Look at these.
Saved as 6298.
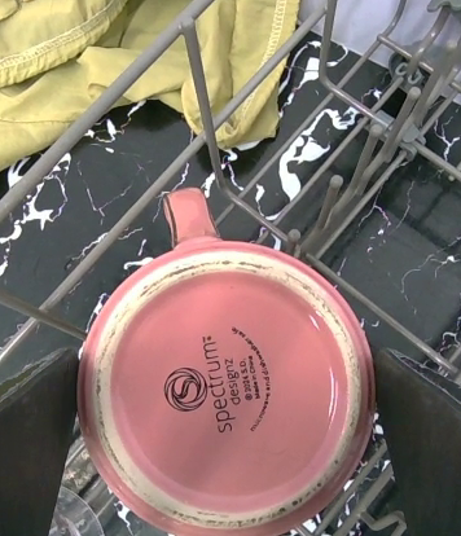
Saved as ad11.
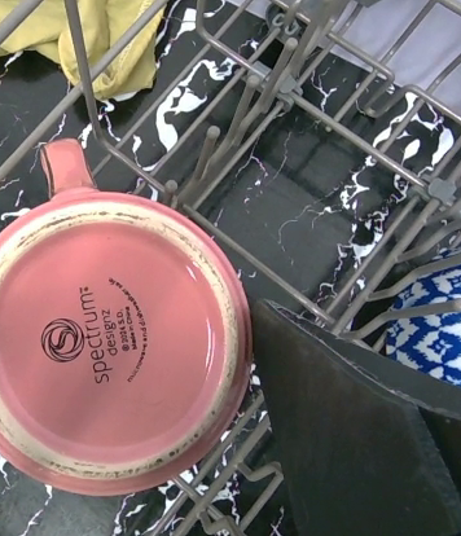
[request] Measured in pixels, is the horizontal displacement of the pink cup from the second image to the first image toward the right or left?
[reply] right
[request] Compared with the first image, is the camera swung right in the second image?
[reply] yes
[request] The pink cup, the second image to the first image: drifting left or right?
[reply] right
